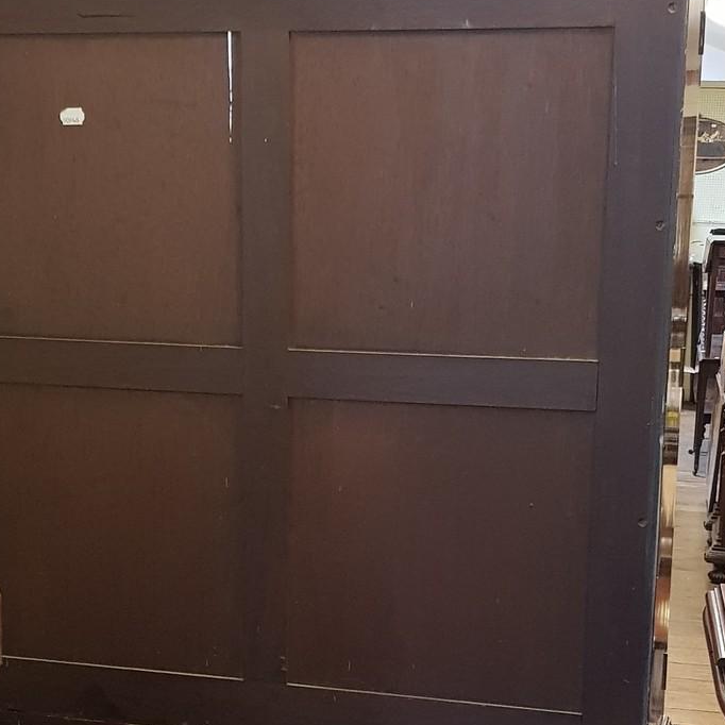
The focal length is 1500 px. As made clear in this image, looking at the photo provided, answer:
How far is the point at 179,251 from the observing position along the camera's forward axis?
1621 mm

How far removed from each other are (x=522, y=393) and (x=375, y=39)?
0.39 metres

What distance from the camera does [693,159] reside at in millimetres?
1576

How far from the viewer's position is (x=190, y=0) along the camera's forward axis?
1.58m

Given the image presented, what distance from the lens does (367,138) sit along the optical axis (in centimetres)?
156

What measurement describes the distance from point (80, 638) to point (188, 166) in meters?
0.55

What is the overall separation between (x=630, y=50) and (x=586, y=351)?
0.96 ft

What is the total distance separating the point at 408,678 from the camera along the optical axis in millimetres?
1606

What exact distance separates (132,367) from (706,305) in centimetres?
803

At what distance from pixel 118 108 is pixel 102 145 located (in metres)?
0.04

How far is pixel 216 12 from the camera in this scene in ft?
5.18

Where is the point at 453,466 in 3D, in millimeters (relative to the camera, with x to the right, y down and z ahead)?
(95, 109, 1571)

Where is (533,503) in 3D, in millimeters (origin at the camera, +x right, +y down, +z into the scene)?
(177, 146, 1552)

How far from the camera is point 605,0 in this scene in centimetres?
148

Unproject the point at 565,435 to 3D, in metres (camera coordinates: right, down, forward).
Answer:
(0.21, 0.07, 1.54)

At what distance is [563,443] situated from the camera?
1.54 m

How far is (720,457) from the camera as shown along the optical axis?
5.89m

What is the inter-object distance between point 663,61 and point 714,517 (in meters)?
4.96
